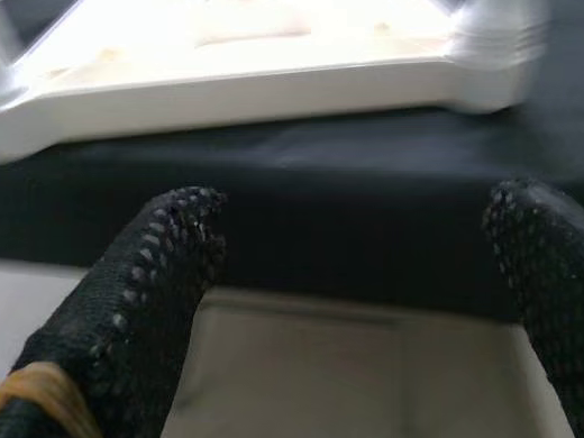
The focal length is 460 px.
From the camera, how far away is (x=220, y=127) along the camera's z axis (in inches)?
10.45

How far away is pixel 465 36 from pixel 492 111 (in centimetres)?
4.6

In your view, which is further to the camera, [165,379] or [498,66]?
[498,66]

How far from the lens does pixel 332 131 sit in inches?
9.96

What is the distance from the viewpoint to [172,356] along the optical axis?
0.076 m

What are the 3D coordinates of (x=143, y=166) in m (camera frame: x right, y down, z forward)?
(-0.081, -0.029, 0.250)

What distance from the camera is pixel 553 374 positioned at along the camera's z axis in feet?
0.245

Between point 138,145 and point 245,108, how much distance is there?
6.4 centimetres

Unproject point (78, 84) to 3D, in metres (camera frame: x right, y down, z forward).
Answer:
(-0.121, -0.076, 0.260)

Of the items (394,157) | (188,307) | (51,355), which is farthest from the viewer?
(394,157)

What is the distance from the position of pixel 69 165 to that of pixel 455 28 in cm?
23.0

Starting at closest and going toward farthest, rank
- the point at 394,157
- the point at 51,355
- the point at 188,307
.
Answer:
the point at 51,355 → the point at 188,307 → the point at 394,157

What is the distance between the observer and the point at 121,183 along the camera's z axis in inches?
10.04

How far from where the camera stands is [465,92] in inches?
9.97

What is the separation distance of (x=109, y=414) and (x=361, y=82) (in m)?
0.226

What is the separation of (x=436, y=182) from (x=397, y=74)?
0.236 ft

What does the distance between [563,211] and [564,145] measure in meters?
0.182

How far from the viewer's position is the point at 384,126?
25.3 centimetres

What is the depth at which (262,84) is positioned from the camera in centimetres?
25.2

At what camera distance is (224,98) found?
10.09 inches

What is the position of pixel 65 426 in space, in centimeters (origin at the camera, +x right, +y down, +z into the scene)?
(-2.8, 2.6, 5.9)

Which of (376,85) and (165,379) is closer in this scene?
(165,379)
